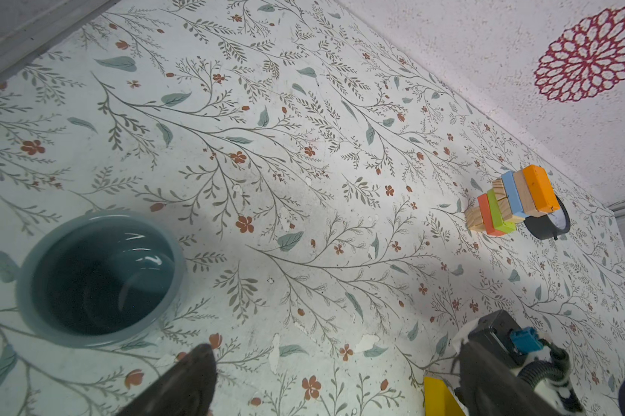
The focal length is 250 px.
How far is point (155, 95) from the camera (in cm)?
27.7
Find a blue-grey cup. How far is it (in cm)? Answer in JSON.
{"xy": [98, 275], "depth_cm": 19.6}
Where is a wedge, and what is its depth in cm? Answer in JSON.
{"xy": [441, 404], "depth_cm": 26.6}
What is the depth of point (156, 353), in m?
0.203
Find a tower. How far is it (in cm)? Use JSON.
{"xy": [512, 201], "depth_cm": 35.9}
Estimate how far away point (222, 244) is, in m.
0.254
